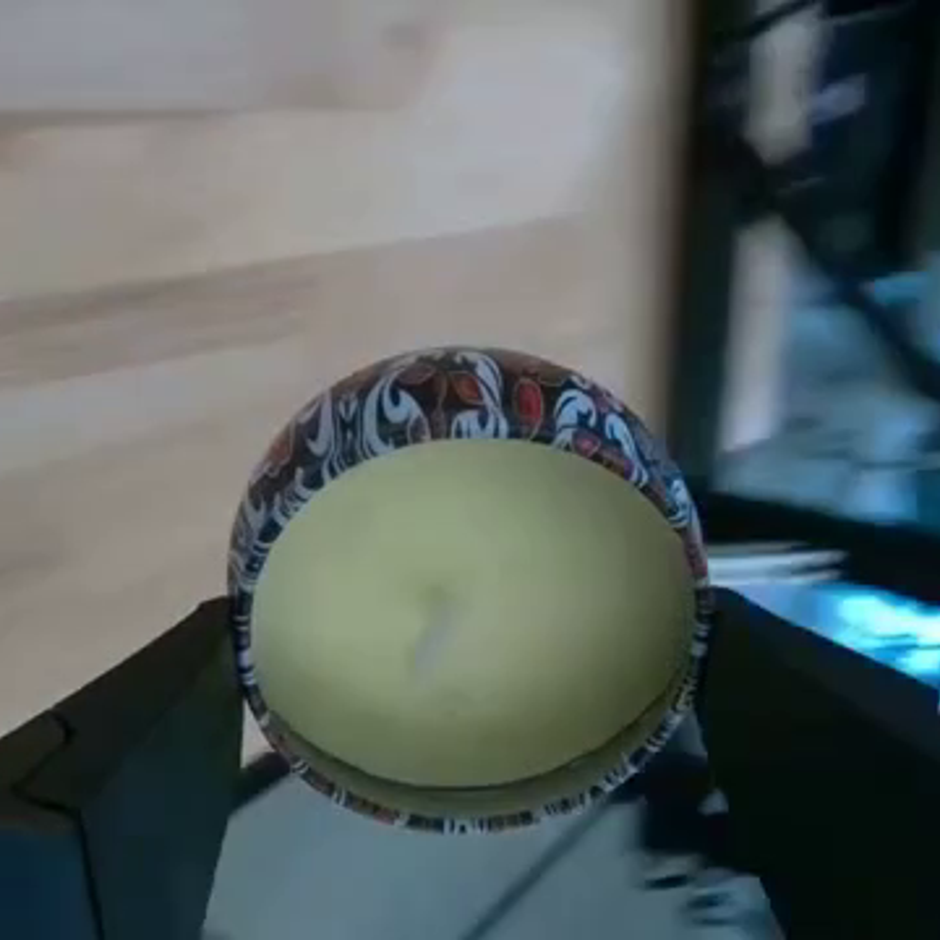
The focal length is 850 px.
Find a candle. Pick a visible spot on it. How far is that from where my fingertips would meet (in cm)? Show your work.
Where the fingertips would meet: pixel (458, 625), depth ~ 11.0 cm
Candle: pixel (468, 617), depth ~ 10.6 cm
Ahead = object depth - fingertip depth = 10.6 - 11.0 = -0.4 cm
Right of the fingertips ~ 0.1 cm
Down from the fingertips ~ -0.2 cm
Total distance = sqrt(ahead**2 + right**2 + down**2) = sqrt((-0.4)**2 + 0.1**2 + (-0.2)**2) = 0.5 cm
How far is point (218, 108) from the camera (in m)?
0.26
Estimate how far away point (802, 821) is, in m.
0.08
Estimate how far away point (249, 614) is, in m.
0.10
